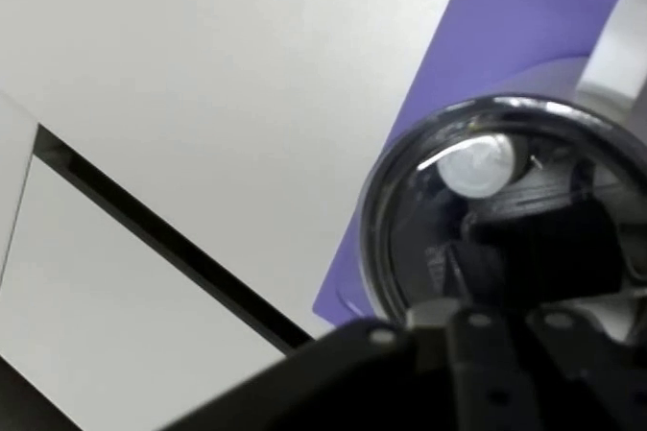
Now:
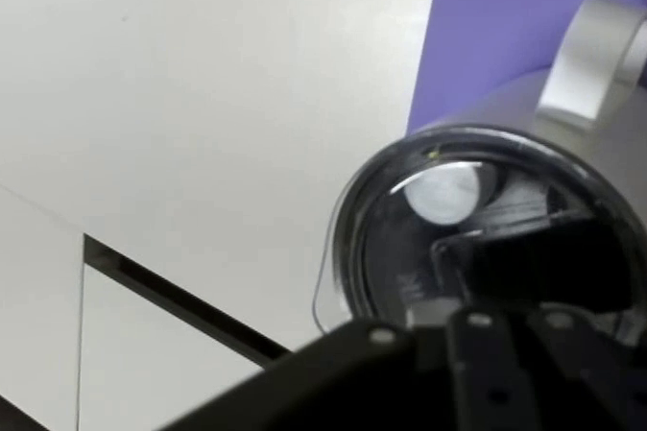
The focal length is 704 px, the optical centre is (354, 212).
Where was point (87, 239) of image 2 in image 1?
[42, 130]
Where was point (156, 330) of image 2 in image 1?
[100, 236]
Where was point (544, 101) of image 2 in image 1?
[585, 77]
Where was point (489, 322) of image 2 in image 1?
on the gripper
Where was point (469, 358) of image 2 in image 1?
on the gripper
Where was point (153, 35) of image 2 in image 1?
out of view
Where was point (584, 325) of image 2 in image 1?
on the gripper
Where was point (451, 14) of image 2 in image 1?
out of view
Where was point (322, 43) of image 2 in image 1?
out of view
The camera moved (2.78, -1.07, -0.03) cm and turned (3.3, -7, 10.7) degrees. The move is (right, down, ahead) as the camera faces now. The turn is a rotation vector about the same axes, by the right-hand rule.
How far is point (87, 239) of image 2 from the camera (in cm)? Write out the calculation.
Same point in image 1: (42, 130)
Lens distortion: small
Without the rotation = (42, 130) rotated by (-3.3, 7, -10.7) degrees = (135, 222)
Disparity in x = 135 − 87 = 48 px
Pixels from centre = 135 − 354 = -219 px
Depth = (focal length × move right − pixels from centre × move ahead) ÷ disparity = (704 × 2.78 − (-219) × (-0.03)) ÷ 48 = (1957.12 − 6.57) ÷ 48 = 1950.55 ÷ 48 = 40.6 cm
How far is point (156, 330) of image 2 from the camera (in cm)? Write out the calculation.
Same point in image 1: (100, 236)
Lens distortion: small
Without the rotation = (100, 236) rotated by (-3.3, 7, -10.7) degrees = (204, 313)
Disparity in x = 204 − 156 = 48 px
Pixels from centre = 204 − 354 = -150 px
Depth = (focal length × move right − pixels from centre × move ahead) ÷ disparity = (704 × 2.78 − (-150) × (-0.03)) ÷ 48 = (1957.12 − 4.5) ÷ 48 = 1952.62 ÷ 48 = 40.7 cm
